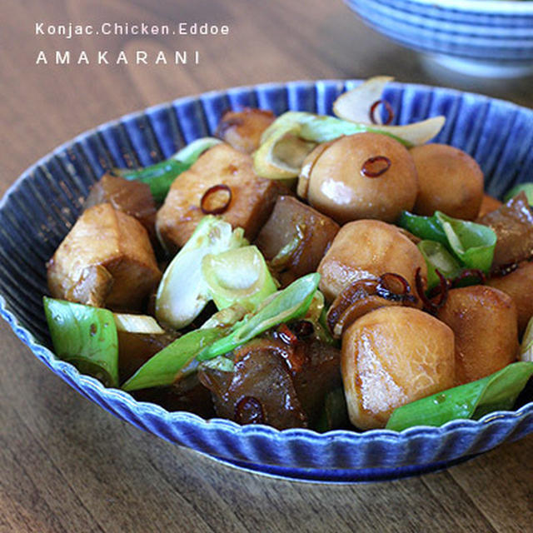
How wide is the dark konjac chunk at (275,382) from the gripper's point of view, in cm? 2.5 cm
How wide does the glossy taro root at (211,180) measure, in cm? 4.1 cm
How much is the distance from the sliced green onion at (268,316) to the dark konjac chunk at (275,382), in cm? 2.0 cm
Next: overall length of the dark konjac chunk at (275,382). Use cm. 3.6 cm
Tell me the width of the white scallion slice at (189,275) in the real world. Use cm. 1.4 cm
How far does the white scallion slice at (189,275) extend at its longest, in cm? 3.7 cm
